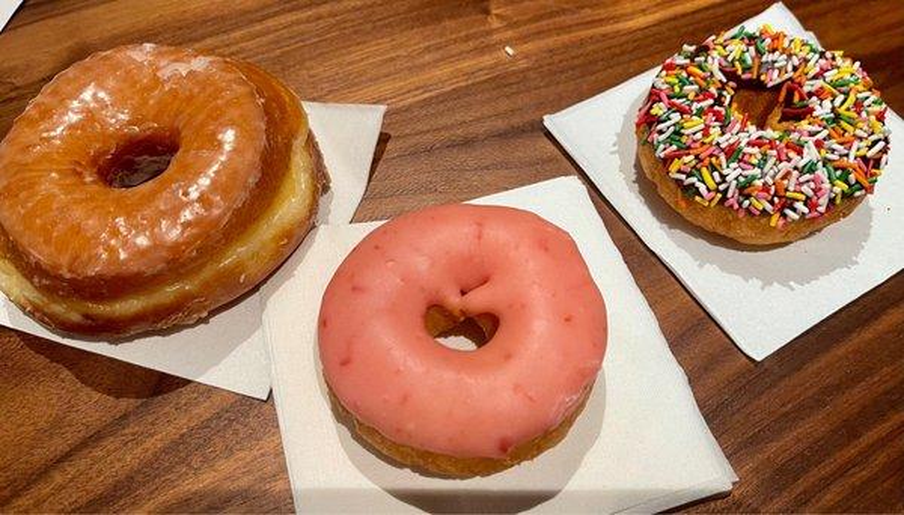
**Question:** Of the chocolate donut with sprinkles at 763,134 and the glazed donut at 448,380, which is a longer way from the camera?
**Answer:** the chocolate donut with sprinkles

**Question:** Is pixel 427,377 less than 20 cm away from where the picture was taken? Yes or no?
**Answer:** no

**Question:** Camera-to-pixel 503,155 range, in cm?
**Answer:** 43.1 cm

